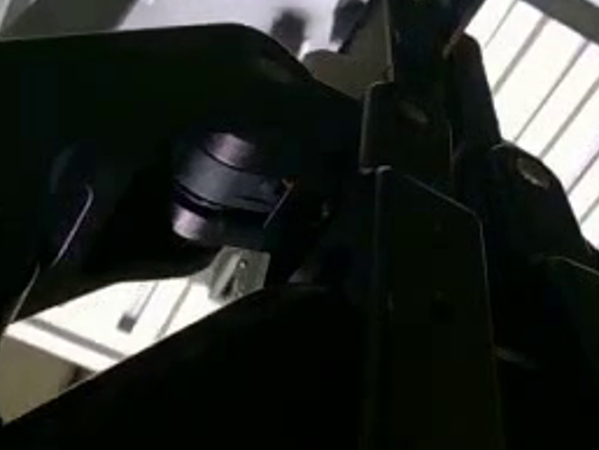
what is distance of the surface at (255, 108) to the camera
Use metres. I'd estimate 0.103 m.
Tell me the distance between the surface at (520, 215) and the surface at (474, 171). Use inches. The distance is about 0.5 in.
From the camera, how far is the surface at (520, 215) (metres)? The camera is 0.112 m from the surface at (520, 215).
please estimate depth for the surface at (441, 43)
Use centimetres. It's about 14.3 cm away.
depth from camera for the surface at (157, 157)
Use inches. It's 3.8 in away.
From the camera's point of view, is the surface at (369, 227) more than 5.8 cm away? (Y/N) Y
